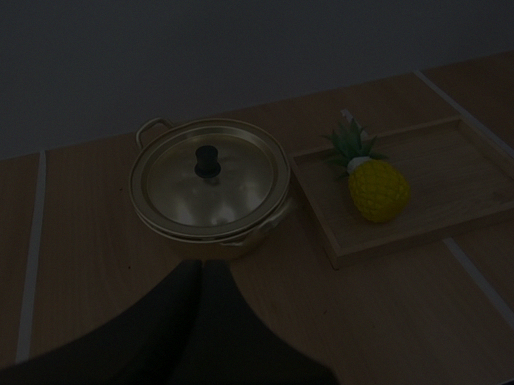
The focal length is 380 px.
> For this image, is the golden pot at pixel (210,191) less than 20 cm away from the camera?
No.
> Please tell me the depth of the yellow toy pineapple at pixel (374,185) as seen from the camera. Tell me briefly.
Somewhere near 39.8 cm.
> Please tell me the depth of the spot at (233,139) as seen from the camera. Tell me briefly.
About 44.1 cm from the camera.
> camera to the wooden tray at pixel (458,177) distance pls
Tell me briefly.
Depth: 47.5 cm.
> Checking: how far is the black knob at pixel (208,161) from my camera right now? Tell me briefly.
About 37.6 cm from the camera.
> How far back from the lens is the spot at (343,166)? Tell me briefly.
44.7 cm.
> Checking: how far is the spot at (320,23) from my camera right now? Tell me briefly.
Roughly 53.4 cm.
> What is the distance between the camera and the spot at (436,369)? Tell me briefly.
About 33.6 cm from the camera.
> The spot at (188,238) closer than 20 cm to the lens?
No.
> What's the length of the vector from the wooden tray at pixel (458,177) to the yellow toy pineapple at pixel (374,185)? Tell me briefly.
Looks like 14.9 cm.
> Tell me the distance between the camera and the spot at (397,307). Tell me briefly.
37.5 cm from the camera.
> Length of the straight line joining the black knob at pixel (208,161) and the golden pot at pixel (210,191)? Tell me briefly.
About 3.0 cm.
